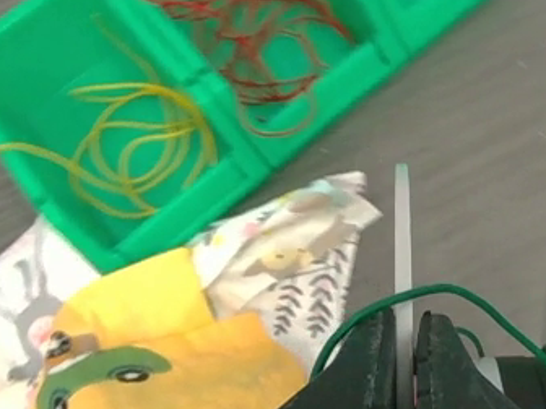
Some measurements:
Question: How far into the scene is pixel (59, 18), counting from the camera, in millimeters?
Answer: Pixel (59, 18) sits about 509 millimeters away.

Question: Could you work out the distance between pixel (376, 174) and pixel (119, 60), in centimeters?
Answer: ~20.7 centimeters

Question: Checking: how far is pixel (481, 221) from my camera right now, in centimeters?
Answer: Looks like 45.8 centimeters.

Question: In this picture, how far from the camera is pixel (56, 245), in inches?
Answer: Looks like 18.2 inches.

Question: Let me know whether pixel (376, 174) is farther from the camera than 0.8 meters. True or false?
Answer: False

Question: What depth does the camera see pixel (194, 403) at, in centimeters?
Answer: Pixel (194, 403) sits about 38.3 centimeters away.

